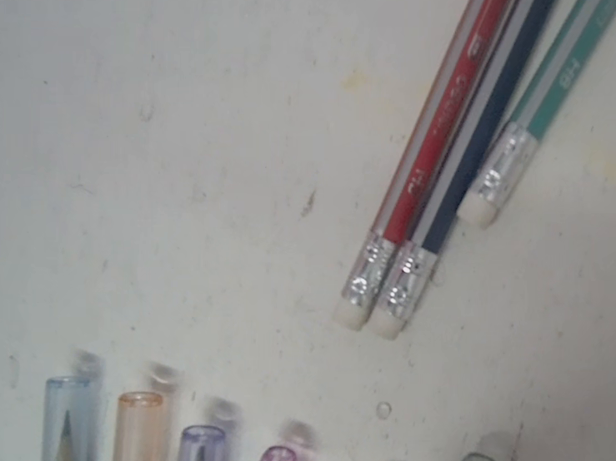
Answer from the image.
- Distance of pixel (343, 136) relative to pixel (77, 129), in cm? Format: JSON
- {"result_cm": 8.1}
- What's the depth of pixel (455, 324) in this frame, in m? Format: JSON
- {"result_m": 0.112}
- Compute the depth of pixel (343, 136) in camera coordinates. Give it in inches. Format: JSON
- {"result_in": 5.2}
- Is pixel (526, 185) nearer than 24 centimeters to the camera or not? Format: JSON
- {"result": true}
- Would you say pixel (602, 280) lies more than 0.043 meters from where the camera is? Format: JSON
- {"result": true}
